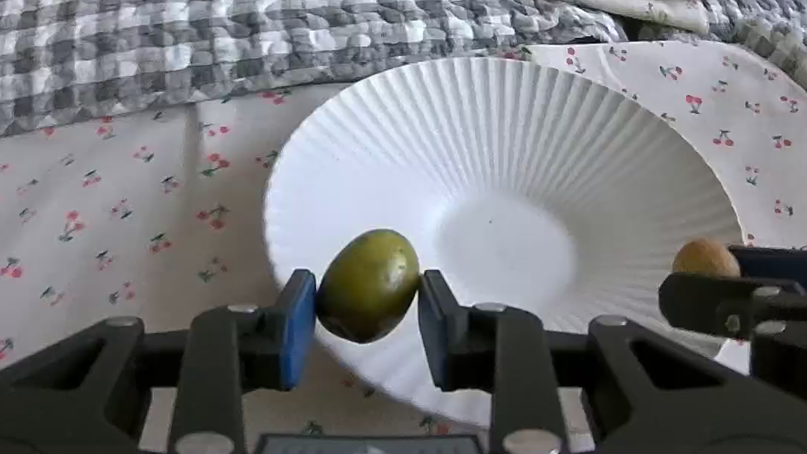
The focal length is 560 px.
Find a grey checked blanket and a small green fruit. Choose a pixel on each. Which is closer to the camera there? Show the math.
Grey checked blanket: pixel (114, 9), depth: about 33.5 cm
Small green fruit: pixel (368, 297), depth: about 13.7 cm
Comparison: 13.7 < 33.5
Closer: small green fruit
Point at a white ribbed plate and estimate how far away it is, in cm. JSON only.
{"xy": [525, 129], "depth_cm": 28.9}
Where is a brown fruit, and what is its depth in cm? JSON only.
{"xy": [705, 259], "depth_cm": 15.2}
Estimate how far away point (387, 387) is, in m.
0.162
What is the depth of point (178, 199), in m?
0.276
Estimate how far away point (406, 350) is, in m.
0.187
